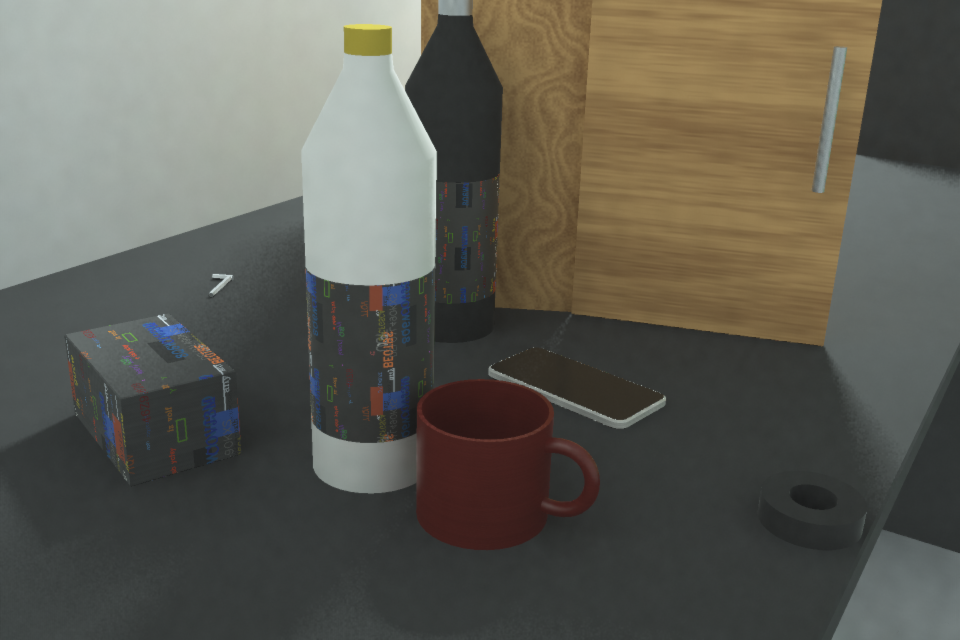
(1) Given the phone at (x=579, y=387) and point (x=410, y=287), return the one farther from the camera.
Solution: phone at (x=579, y=387)
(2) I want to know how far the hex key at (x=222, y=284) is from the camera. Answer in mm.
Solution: 1076
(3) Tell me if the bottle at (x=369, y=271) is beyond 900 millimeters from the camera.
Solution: No.
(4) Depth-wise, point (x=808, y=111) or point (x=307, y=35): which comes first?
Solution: point (x=808, y=111)
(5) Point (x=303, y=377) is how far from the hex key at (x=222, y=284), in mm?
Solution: 244
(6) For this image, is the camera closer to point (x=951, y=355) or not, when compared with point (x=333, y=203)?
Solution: No.
